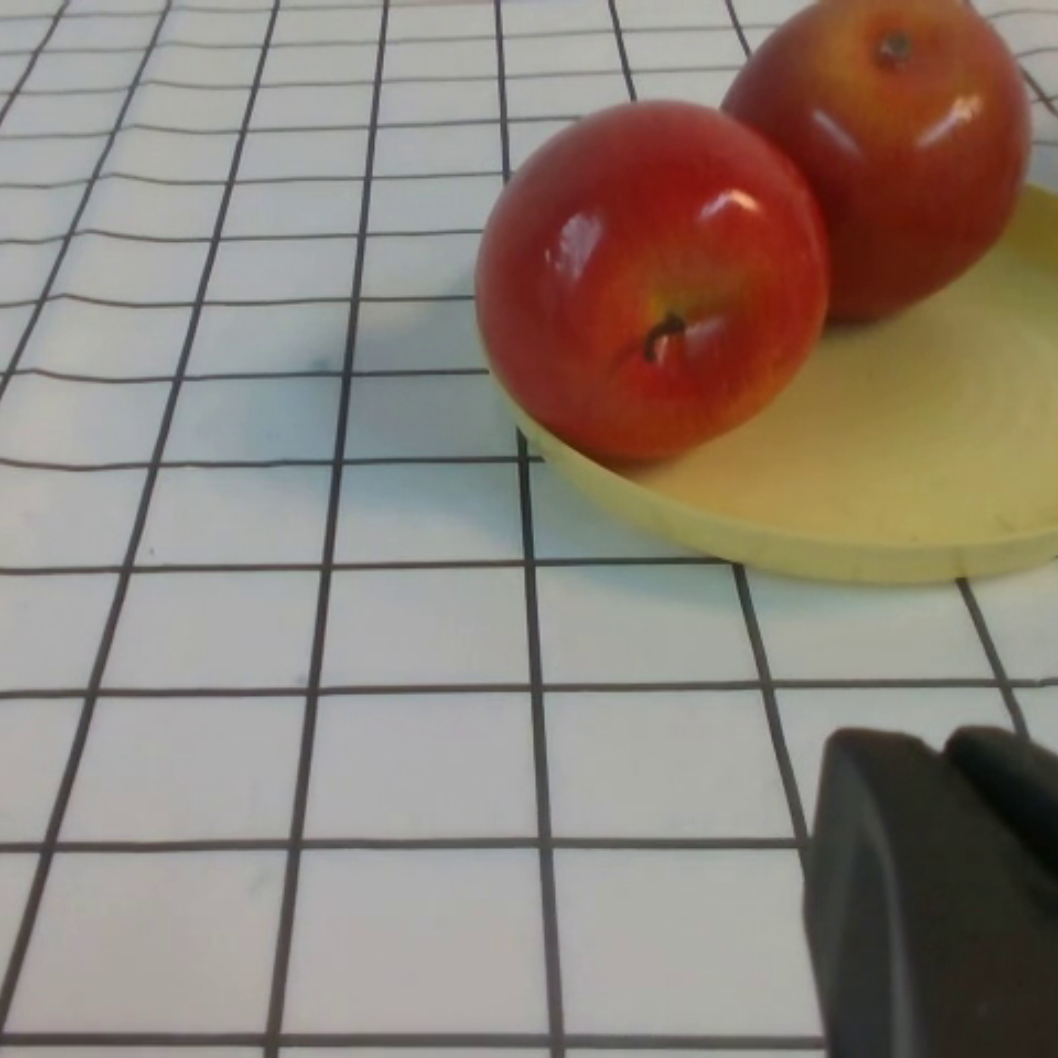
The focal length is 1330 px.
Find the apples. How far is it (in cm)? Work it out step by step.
Position in the image: (651, 274)
Edge pixels: (537, 421), (763, 139)
Size in the image = √((763 − 537)² + (421 − 139)²) = 361 px
Actual size ≈ 8.0 cm
Depth = focal length × actual size / size in the image = 1330 × 8.0 / 361 = 29.5 cm
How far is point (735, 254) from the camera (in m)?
0.29
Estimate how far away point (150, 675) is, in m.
0.30
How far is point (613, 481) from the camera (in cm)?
30.7
